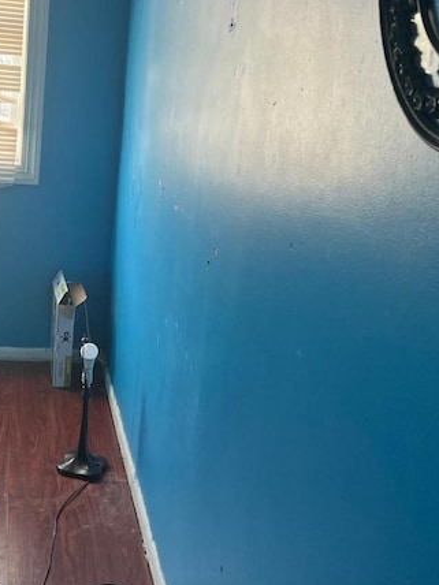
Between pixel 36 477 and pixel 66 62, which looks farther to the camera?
pixel 66 62

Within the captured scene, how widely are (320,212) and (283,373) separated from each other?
0.29 meters

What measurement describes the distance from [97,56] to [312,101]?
2.30 metres

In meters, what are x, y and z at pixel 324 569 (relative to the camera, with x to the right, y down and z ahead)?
(0.14, 0.38, 1.23)

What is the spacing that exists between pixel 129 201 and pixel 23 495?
113cm

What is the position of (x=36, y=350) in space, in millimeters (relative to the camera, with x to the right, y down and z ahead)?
(-812, 257, 3708)

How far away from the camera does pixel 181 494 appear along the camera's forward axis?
83.4 inches

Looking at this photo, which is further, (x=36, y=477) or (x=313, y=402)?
(x=36, y=477)

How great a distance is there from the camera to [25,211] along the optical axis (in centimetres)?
353

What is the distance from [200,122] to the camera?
2.05 metres

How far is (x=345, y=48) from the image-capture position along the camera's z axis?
1.18 meters

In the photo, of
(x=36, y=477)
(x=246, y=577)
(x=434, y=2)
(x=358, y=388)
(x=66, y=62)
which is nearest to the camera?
(x=434, y=2)

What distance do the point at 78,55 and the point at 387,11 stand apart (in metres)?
2.58

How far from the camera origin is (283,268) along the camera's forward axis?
1.41 metres

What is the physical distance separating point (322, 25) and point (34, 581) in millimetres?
1671

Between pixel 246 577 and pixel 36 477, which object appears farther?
pixel 36 477

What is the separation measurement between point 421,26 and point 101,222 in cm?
278

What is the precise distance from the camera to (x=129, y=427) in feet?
9.65

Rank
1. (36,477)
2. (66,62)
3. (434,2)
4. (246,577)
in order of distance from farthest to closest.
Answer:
(66,62)
(36,477)
(246,577)
(434,2)

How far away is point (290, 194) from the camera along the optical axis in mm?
1392

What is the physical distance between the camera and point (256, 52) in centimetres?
162

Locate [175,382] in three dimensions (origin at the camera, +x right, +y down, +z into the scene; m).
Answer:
(-0.12, 0.23, 2.23)

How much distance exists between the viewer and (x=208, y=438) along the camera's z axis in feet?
6.18
